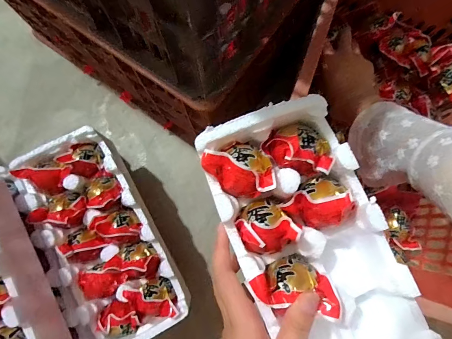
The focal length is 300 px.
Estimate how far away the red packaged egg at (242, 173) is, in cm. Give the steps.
Opposite edges: (201, 166), (273, 166)
Physical size: about 6.1 cm
Size in the image = 273 - 201 = 72 px
Distance = focal length * physical size / size in the image = 300 * 6.1 / 72 = 25.4 cm
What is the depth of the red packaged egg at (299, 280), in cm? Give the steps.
Opposite edges: (249, 288), (333, 288)
Physical size: about 6.7 cm
Size in the image = 333 - 249 = 84 px
Distance = focal length * physical size / size in the image = 300 * 6.7 / 84 = 23.9 cm
